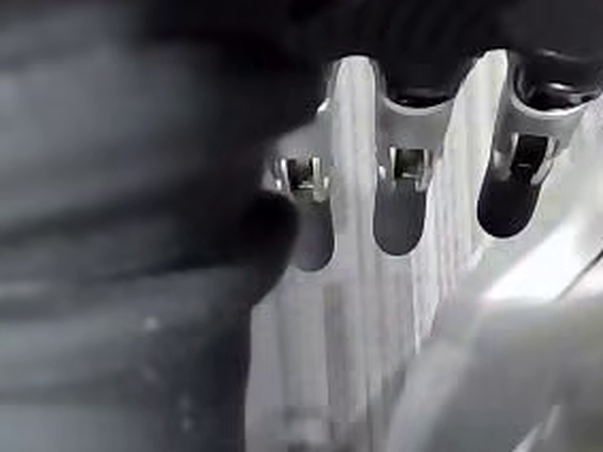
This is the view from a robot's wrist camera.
Does the point at (x=369, y=1) fall at a range of less than 10 cm from the camera?
1) No
2) Yes
-> 2
Give me the range from the camera to the point at (x=589, y=382).
1) 32.3 cm
2) 15.5 cm
-> 2
Is the point at (x=512, y=154) at a shallower depth than the point at (x=239, y=436)?
1) No
2) Yes
-> 1
What's the depth to the point at (x=550, y=77)?
1) 11.5 cm
2) 5.3 cm
3) 2.4 cm
-> 1
Now find how far the point at (x=589, y=382) is from the point at (x=550, y=77).
1) 8.2 cm
2) 11.9 cm
-> 1
what is distance of the point at (x=290, y=220) to the camera
1) 31.3 cm
2) 14.2 cm
3) 2.9 cm
4) 6.5 cm
-> 4
